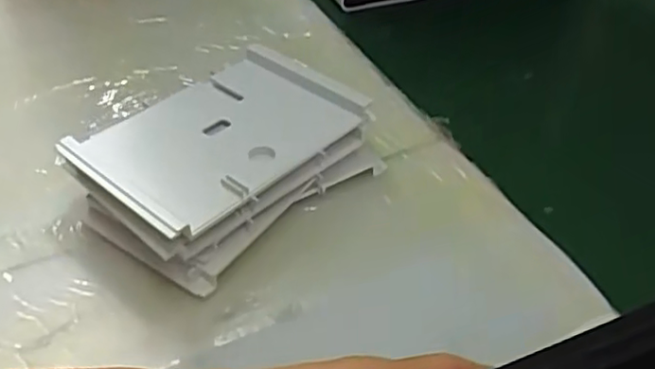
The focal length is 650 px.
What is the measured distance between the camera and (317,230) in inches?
18.08

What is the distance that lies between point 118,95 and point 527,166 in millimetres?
762

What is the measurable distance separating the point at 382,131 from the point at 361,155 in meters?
0.04

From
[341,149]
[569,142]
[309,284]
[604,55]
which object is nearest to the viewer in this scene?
[309,284]

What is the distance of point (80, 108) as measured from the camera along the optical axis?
0.56 meters

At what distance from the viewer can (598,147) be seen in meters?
1.08

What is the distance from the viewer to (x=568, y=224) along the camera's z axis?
114.5cm

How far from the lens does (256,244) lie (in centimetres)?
43.7

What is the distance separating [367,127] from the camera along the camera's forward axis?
0.49 metres

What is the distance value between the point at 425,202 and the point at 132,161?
0.21 m

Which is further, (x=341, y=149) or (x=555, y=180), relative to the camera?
(x=555, y=180)

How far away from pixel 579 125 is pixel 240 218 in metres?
0.81

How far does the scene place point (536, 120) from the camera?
105.0 centimetres

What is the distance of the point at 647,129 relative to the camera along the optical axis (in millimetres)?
1043

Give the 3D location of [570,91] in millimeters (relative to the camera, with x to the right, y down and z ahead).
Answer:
(378, -145, 1011)

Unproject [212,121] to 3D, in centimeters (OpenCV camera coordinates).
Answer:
(-8.3, -4.5, 46.8)

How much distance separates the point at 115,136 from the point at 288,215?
0.457ft

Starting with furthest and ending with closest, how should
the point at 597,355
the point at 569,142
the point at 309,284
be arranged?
1. the point at 569,142
2. the point at 309,284
3. the point at 597,355

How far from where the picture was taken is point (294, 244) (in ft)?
1.46

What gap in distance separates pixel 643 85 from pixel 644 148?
121mm

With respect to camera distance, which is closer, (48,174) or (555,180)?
(48,174)

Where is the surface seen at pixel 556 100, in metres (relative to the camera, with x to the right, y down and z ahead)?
(0.363, -0.133, 1.028)
